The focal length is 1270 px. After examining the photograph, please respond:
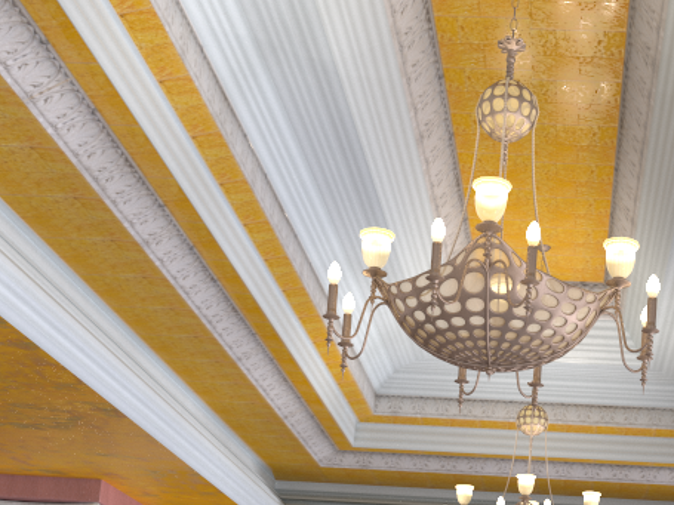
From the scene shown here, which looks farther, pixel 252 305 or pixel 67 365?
pixel 252 305

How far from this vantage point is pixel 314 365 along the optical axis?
27.0 feet

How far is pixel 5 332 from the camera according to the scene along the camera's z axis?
555cm

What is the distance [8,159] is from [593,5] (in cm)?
259

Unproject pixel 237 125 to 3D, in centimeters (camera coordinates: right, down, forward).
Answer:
(-42, -52, 584)

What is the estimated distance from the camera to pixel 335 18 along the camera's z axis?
17.9ft

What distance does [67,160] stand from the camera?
17.3 feet

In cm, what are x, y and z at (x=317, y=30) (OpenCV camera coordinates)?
(-6, -86, 544)

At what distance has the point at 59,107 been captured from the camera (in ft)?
16.3

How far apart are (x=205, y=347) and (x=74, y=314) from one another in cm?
135

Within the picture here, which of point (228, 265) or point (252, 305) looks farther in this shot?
point (252, 305)

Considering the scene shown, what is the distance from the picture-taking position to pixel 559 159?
23.9 ft

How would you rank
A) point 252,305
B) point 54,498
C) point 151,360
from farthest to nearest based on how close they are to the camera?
point 54,498 > point 151,360 > point 252,305

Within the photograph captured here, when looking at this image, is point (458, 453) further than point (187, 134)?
Yes

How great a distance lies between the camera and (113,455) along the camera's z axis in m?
7.66

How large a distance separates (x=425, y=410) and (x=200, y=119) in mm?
4546

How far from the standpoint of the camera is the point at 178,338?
23.8ft

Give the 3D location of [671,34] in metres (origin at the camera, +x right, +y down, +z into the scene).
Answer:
(1.42, -0.90, 5.54)

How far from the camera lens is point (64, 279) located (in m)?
6.46

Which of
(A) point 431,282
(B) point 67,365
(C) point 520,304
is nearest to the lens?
(C) point 520,304

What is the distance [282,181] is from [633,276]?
8.80ft

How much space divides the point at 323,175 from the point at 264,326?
41.1 inches

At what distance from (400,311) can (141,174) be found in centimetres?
181
